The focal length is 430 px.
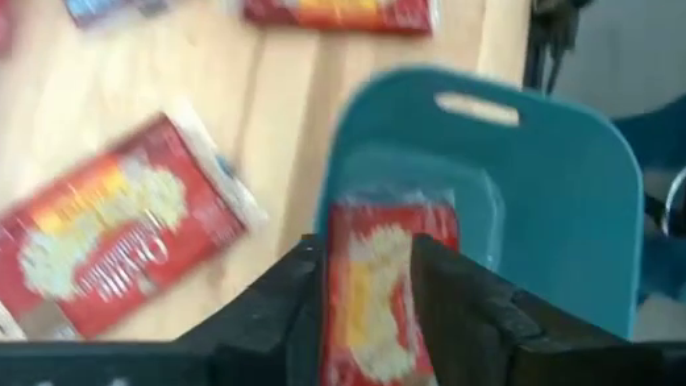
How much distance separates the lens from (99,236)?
282 millimetres

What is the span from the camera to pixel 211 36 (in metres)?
0.325

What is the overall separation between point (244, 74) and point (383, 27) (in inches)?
4.63

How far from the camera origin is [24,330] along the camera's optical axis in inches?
10.54

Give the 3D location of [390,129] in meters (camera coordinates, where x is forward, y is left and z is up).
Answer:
(0.313, -0.034, 0.046)

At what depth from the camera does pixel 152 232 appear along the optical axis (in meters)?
0.289

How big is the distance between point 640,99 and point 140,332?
1598mm

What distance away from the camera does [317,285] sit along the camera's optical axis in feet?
0.299

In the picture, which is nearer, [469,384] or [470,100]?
[469,384]

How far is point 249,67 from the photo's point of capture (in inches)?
12.95

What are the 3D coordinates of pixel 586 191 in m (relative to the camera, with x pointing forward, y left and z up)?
(0.279, -0.158, 0.001)

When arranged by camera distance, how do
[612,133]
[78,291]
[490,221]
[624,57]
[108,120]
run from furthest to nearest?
[624,57], [490,221], [108,120], [78,291], [612,133]

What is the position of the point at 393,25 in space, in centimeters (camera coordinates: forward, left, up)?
(34.1, -4.0, 13.5)

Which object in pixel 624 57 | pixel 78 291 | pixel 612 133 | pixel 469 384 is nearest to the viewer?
pixel 469 384

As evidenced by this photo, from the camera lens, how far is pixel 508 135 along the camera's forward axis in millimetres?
292

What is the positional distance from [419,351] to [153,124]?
25.4 centimetres

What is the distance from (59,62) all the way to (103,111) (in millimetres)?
47

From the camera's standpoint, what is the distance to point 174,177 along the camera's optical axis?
0.968ft

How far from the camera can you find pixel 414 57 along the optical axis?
359 millimetres

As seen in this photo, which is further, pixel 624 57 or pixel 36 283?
pixel 624 57

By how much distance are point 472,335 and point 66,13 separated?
35.8 cm

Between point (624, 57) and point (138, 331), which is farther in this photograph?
point (624, 57)

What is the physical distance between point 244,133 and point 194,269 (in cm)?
10.7
